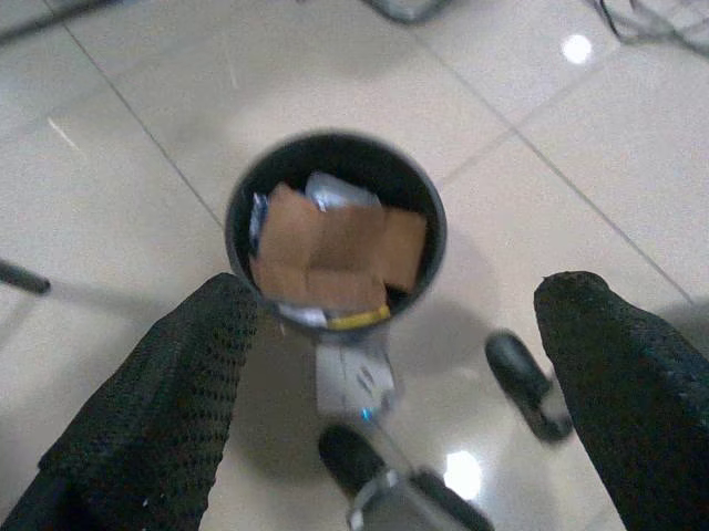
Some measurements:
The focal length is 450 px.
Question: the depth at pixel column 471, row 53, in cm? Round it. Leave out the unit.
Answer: 90

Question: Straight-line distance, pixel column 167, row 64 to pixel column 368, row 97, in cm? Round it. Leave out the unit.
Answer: 39

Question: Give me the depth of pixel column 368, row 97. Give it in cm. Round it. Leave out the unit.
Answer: 85

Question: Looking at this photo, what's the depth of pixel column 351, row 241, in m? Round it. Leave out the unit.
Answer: 0.57

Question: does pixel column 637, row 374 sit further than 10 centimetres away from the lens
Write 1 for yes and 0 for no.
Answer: 0

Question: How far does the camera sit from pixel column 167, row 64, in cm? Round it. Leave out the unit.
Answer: 85

